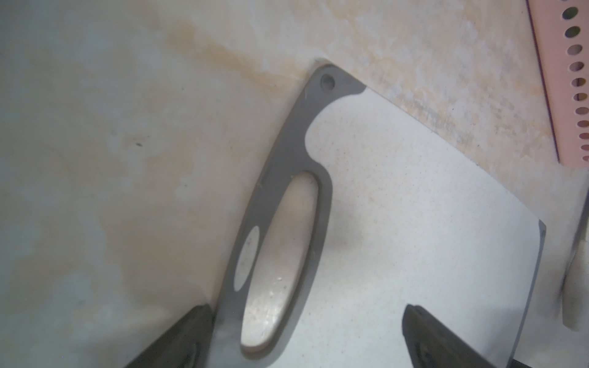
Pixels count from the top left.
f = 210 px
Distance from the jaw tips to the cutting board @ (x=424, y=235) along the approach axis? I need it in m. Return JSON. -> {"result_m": 0.055}
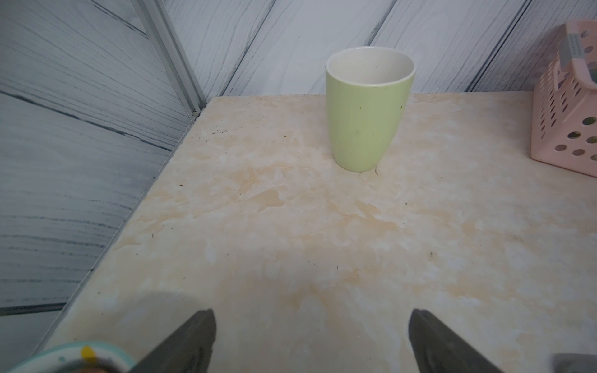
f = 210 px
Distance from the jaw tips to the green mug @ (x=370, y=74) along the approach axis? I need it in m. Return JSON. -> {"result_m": 0.182}
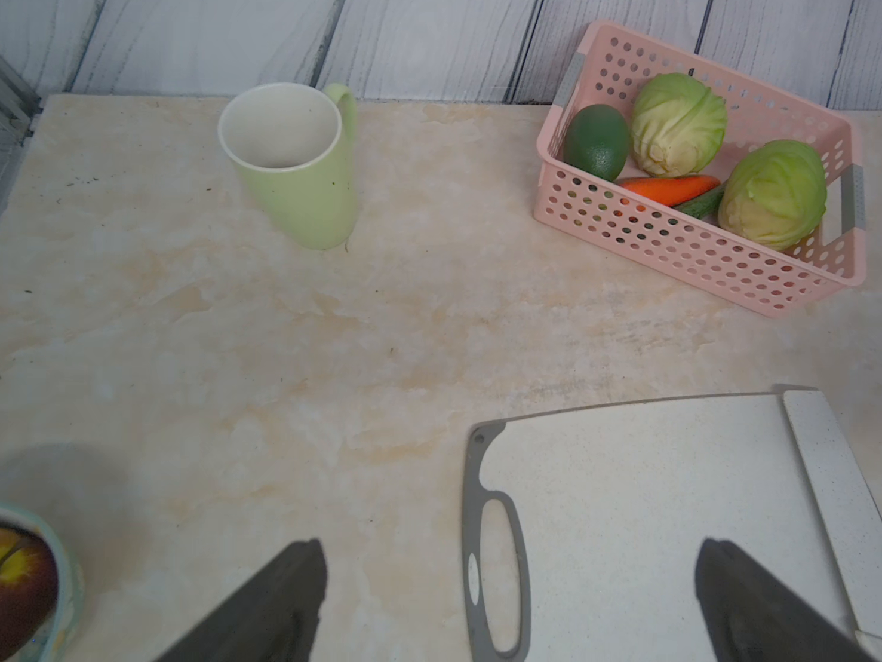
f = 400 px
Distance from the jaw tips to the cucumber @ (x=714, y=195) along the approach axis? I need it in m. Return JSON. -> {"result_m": 0.361}
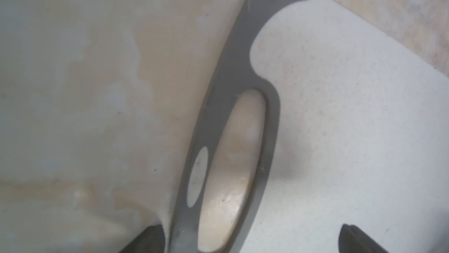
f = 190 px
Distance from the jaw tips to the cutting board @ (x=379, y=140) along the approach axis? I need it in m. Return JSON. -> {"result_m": 0.052}
